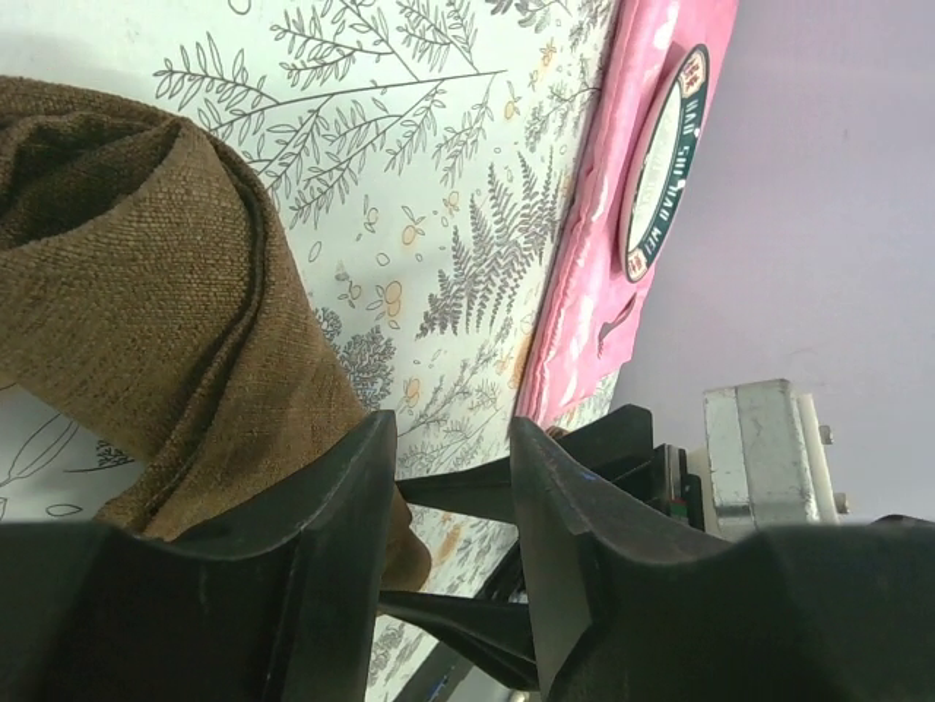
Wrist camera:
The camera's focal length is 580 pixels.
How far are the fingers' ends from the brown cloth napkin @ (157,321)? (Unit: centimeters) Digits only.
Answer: 7.4
